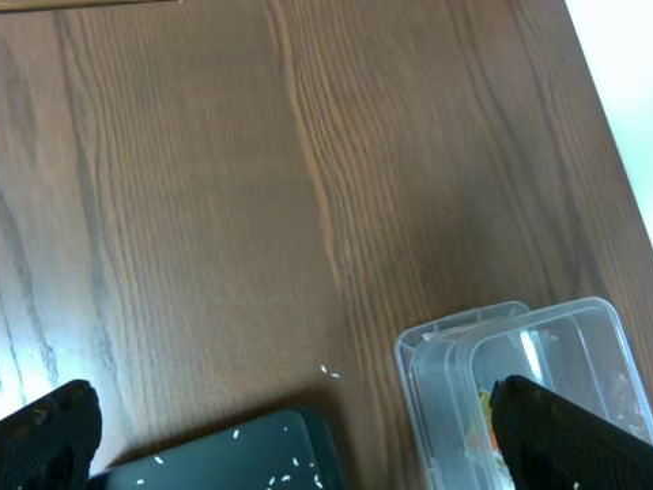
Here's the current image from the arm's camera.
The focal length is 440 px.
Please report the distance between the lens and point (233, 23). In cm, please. 41.6 cm
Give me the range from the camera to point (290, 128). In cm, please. 41.1 cm
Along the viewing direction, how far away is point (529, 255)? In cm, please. 45.3 cm
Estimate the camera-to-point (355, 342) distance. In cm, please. 38.8 cm
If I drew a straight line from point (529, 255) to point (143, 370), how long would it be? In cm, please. 37.5 cm
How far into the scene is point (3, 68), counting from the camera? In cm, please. 35.2 cm
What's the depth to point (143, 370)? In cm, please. 33.8 cm
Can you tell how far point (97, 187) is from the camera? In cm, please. 35.4 cm
